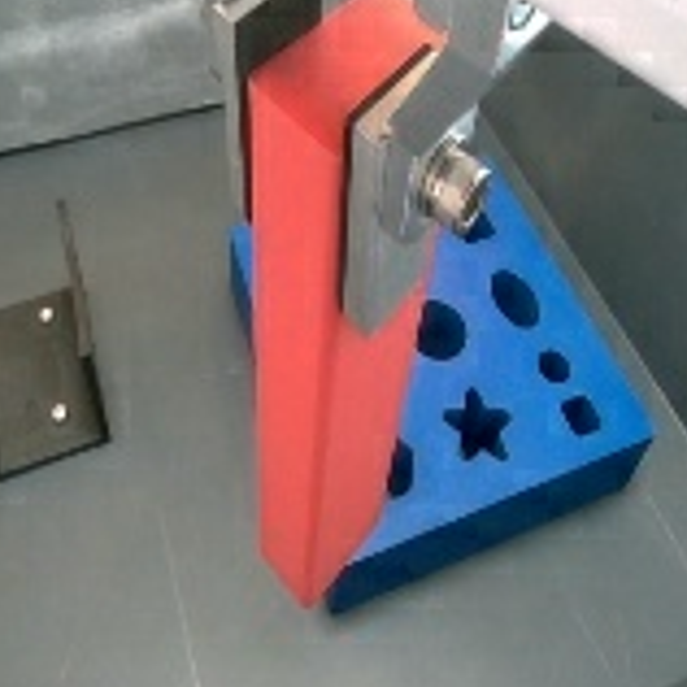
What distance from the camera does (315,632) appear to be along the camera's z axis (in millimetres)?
423

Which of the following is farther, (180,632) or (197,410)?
(197,410)

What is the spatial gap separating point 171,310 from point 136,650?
21.1 centimetres

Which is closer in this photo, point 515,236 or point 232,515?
point 232,515

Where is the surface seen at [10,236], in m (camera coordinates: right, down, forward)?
(-0.288, -0.069, 0.568)

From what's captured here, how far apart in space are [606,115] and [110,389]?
434mm

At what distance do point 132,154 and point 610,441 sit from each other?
0.453 m

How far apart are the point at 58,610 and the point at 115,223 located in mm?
269

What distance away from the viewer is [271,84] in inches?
5.16

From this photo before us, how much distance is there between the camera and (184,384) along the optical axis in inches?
19.97

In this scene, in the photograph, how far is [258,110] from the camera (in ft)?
0.435

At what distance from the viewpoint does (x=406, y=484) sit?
449 mm

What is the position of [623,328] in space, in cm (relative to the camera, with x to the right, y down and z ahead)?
(22.9, -0.9, 57.3)

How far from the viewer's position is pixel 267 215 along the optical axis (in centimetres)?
14.6

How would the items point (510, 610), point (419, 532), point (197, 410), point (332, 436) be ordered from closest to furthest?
point (332, 436) < point (419, 532) < point (510, 610) < point (197, 410)

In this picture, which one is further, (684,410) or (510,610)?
(684,410)

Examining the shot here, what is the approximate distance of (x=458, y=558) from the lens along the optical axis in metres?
0.454

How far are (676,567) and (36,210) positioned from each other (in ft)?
1.798

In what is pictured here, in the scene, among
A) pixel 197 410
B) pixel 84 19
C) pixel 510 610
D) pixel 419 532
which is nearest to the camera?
pixel 419 532

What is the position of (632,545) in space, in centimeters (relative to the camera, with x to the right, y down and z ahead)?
(19.7, 10.4, 47.6)

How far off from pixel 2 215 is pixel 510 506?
46.1 cm

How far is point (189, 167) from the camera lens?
0.630 metres

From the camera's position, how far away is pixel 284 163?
0.440 ft
